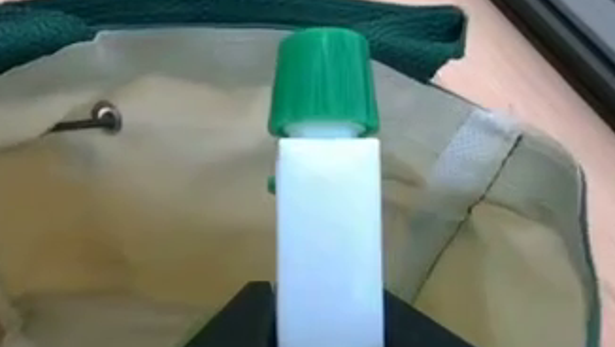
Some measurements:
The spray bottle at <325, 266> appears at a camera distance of 3.3 inches.
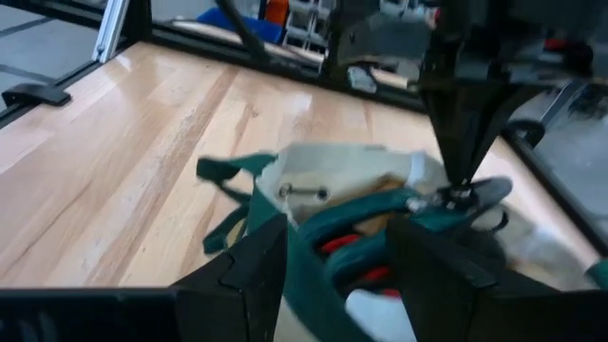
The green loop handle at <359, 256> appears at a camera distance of 5.5 inches.
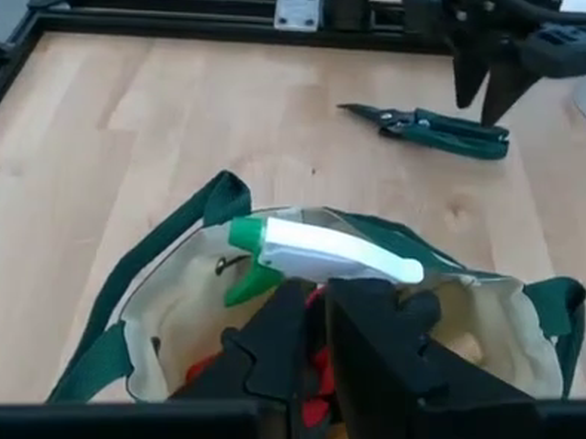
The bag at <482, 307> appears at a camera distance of 9.7 inches.
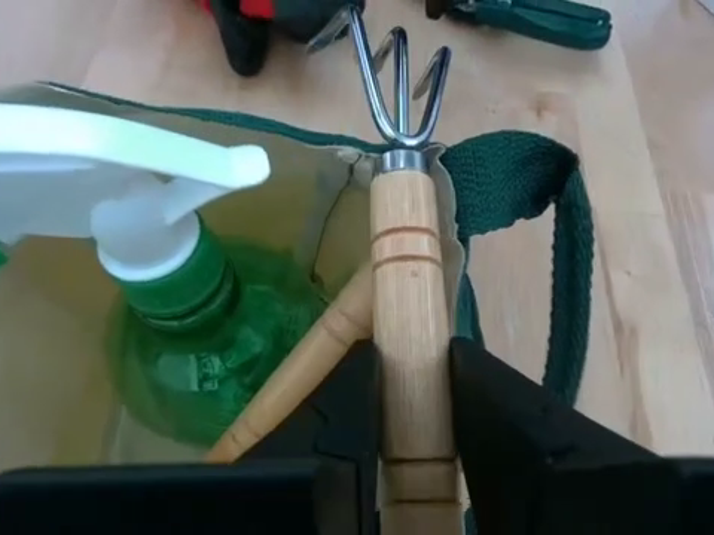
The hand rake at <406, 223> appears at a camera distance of 4.3 inches.
